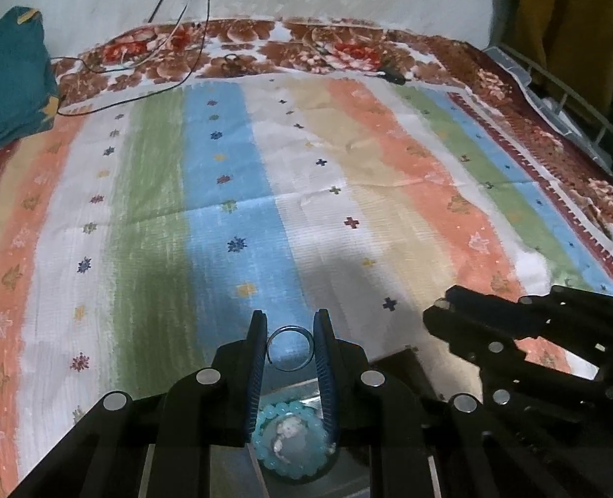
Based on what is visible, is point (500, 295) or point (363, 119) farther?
point (363, 119)

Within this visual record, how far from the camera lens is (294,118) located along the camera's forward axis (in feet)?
1.738

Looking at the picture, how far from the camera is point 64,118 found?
18.72 inches

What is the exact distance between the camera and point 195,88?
1.875ft

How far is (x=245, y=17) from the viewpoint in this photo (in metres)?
0.731

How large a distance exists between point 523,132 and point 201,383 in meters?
1.048

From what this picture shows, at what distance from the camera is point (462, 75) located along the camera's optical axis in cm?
84.4

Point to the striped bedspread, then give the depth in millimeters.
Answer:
[235, 197], 390 millimeters

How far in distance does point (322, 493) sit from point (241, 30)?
40.39 inches

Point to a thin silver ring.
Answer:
(290, 348)

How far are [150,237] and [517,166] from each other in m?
0.762

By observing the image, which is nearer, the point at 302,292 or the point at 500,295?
the point at 302,292

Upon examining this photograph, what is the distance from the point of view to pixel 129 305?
10.81 inches

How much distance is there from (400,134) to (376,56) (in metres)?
0.421

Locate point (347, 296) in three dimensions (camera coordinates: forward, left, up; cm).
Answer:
(32.3, -4.4, -5.0)

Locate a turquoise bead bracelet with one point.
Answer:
[292, 441]

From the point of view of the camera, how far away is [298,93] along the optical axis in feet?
1.971

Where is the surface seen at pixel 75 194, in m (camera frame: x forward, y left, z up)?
(0.353, 0.340, 0.080)

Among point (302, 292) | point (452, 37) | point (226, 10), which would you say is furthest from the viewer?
point (452, 37)

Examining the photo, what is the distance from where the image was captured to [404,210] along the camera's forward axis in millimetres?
411
